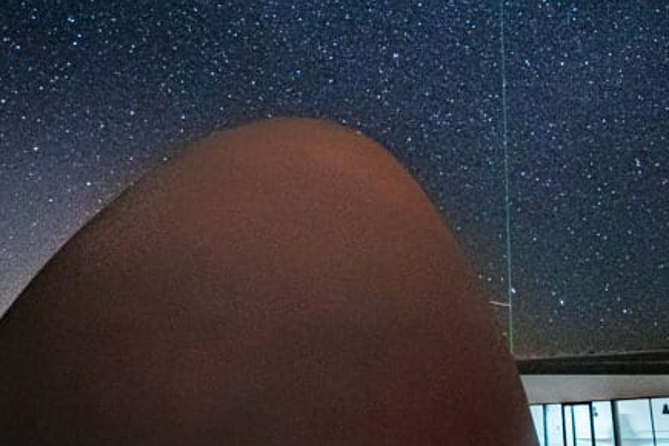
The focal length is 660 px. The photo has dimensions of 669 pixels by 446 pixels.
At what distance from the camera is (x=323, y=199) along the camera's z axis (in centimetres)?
1182

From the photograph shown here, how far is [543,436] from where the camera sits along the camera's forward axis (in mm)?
28149

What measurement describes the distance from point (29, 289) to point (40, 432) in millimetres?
3570

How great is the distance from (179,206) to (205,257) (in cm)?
142

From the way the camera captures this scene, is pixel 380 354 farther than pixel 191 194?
No

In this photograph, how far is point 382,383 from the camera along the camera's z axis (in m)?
10.2

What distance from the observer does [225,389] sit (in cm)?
999

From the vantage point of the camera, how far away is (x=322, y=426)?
9.80 metres

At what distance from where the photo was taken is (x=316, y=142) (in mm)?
13189

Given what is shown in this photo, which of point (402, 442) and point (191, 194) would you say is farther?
point (191, 194)

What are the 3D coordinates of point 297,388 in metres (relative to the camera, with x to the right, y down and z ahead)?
(-0.50, 2.37, 9.97)

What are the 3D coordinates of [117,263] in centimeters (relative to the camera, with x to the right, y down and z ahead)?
(-353, 64, 1175)

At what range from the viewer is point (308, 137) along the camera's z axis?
43.7 ft

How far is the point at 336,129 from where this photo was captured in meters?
14.1

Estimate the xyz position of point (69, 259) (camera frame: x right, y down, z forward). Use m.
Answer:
(-4.66, 0.60, 12.85)

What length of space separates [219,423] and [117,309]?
261 centimetres

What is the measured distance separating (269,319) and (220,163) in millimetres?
3647

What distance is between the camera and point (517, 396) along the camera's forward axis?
38.8ft

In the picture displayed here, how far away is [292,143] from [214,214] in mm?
2266

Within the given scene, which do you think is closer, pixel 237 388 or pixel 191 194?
pixel 237 388

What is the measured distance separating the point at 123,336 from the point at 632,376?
21425 mm
